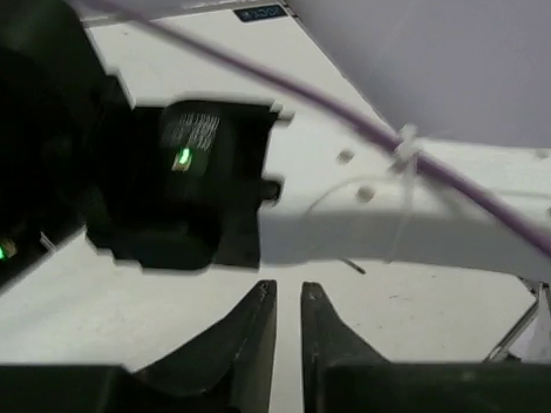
The estimated depth of the spot at pixel (283, 384) from the camera is 19.3 inches.
As for the spot at pixel (423, 97) and the spot at pixel (217, 116), the farther away is the spot at pixel (423, 97).
The camera is separated from the spot at pixel (441, 19) by 28.9 inches.
Between the spot at pixel (271, 20) and the spot at pixel (138, 75), the one closer to the camera is the spot at pixel (138, 75).
By my estimate, the spot at pixel (326, 284) is 22.9 inches from the camera.
